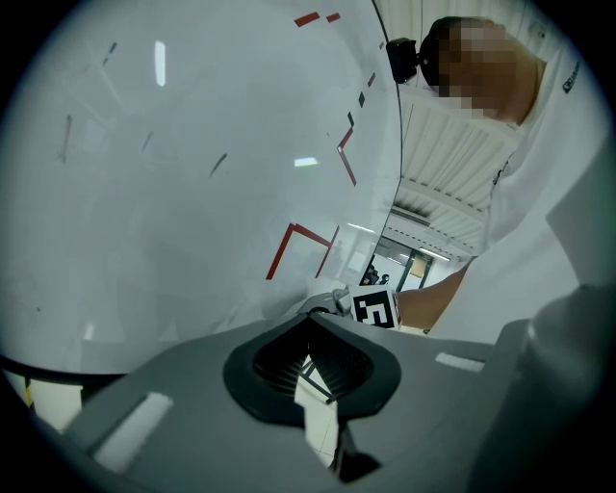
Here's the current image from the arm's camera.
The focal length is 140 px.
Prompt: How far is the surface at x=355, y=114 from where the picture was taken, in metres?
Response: 0.202

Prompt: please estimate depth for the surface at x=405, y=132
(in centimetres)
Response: 144.1

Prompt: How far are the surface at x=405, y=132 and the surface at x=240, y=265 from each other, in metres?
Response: 2.440

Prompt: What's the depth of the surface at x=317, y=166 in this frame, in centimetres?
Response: 18.3

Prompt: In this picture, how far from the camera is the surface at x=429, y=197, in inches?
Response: 90.2

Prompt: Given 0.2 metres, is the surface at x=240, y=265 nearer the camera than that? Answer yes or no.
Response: yes

